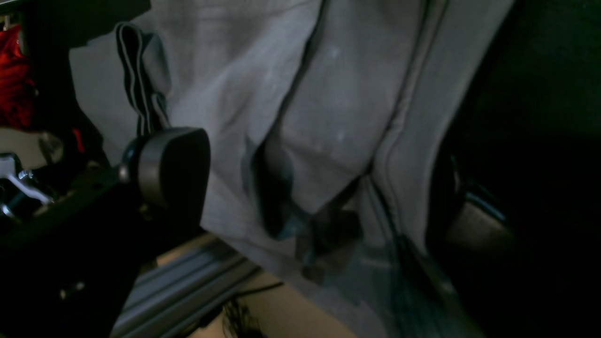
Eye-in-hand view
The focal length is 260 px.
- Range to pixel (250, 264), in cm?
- ~36.2 cm.
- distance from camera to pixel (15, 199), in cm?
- ~44.3 cm.
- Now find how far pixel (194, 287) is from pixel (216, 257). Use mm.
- ~43 mm.
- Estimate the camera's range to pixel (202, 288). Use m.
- ~0.314 m.
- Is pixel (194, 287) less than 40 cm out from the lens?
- Yes.
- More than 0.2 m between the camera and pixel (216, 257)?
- Yes.
